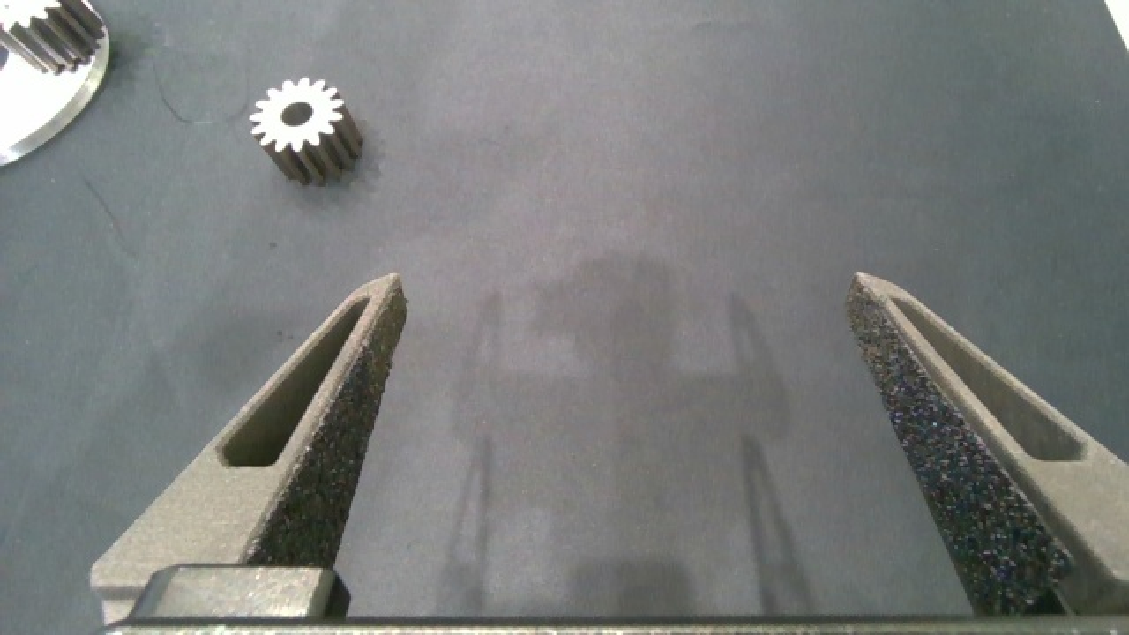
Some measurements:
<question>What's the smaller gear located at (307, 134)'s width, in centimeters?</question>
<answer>It measures about 3.9cm.</answer>
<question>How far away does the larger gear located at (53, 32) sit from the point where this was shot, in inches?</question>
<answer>I'd say 11.1in.</answer>
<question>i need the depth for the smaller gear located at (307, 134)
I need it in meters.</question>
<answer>Looks like 0.251m.</answer>
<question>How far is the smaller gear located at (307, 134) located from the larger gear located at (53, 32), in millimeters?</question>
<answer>Approximately 155mm.</answer>
